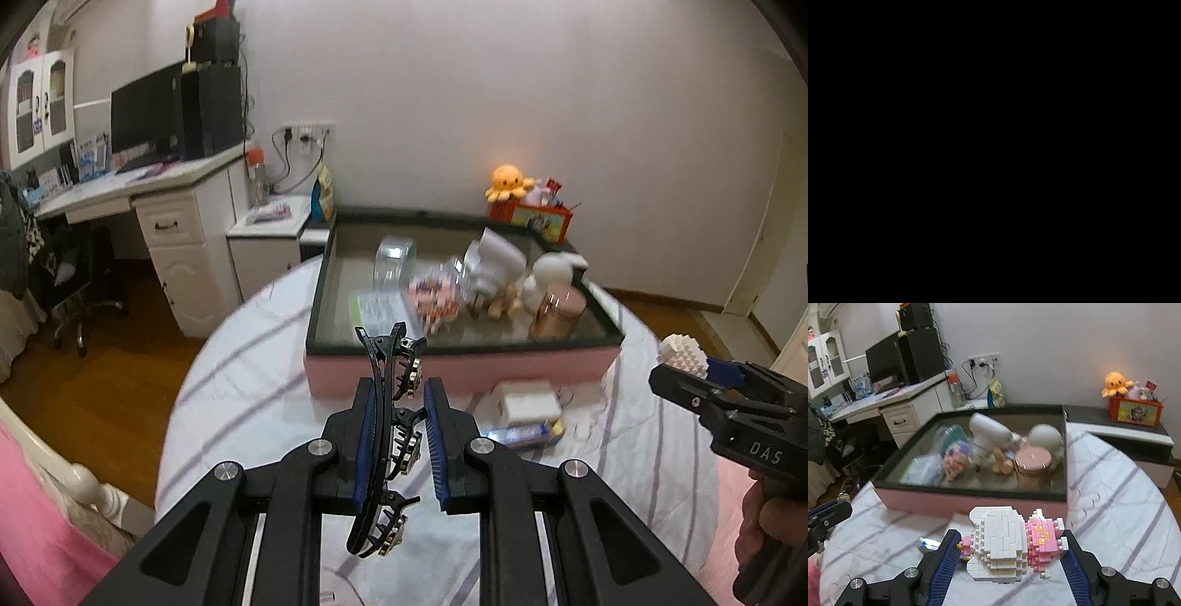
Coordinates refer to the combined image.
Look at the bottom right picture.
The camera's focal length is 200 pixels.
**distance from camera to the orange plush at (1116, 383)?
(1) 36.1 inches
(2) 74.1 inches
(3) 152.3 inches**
1

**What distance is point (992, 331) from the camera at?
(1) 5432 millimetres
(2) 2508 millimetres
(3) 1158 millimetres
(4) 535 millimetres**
3

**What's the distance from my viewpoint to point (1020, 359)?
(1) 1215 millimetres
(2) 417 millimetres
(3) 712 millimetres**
1

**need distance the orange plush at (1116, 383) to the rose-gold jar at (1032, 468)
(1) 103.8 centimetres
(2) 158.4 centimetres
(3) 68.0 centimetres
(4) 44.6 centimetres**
1

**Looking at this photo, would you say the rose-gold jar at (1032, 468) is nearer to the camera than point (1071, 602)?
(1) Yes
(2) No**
2

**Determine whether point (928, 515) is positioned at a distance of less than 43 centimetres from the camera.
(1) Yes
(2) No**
1

